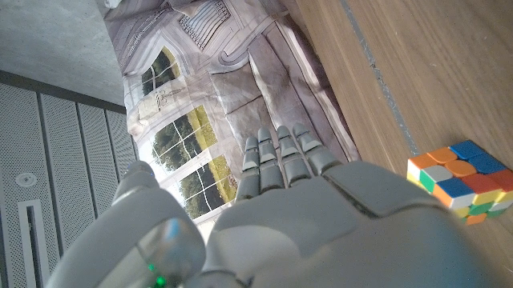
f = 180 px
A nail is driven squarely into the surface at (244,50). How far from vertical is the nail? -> 73°
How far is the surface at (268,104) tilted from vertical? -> 20°
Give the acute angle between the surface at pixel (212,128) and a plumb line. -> 10°
